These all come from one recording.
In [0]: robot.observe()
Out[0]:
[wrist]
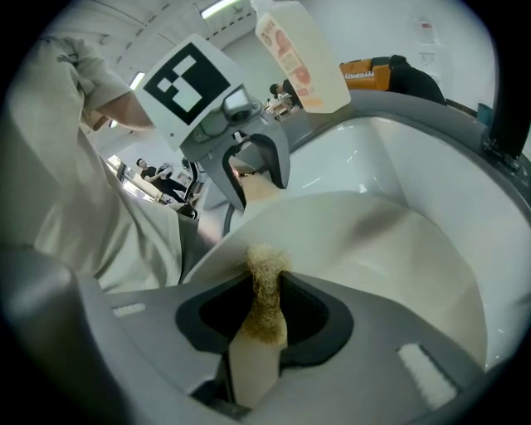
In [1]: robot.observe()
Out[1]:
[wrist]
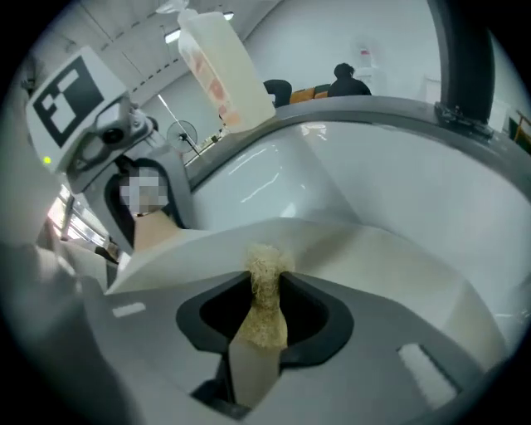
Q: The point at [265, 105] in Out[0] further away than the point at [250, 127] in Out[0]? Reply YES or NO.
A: YES
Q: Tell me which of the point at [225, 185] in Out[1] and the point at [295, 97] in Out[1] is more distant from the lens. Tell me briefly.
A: It's the point at [295, 97] in Out[1].
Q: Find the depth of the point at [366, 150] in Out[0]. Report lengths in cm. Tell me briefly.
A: The depth is 16.3 cm.
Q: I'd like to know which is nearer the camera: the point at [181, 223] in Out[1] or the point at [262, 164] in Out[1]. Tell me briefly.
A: The point at [181, 223] in Out[1] sits closer.
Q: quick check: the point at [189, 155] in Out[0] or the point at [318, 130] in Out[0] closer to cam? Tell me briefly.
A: The point at [189, 155] in Out[0], it seems.
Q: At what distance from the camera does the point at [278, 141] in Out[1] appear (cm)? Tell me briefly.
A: Close to 17.5 cm.
